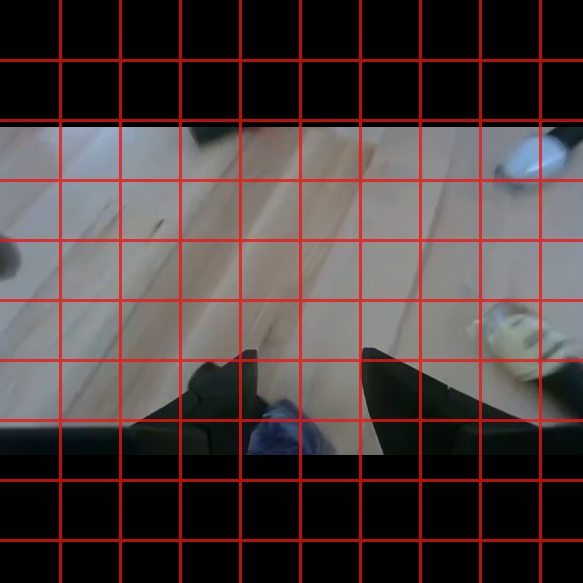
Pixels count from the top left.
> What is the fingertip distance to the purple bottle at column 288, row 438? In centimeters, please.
Approximately 3.5 centimetres.
